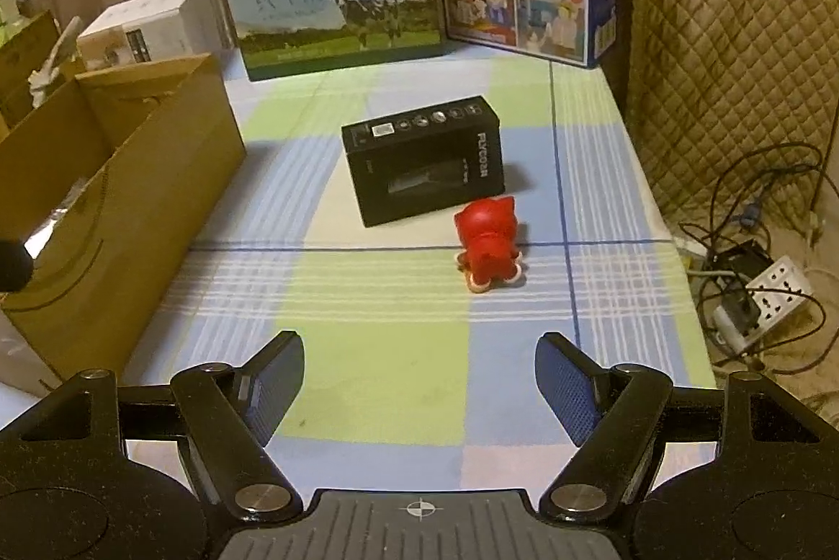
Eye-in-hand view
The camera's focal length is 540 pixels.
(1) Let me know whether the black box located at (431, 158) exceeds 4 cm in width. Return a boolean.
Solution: True
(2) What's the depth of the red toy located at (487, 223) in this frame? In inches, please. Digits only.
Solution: 15.7
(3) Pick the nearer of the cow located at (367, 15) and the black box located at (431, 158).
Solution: black box
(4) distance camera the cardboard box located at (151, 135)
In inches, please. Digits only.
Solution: 15.9
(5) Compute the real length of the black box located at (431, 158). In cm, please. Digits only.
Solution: 12.5
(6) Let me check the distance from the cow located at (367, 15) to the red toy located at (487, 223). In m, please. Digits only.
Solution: 0.386
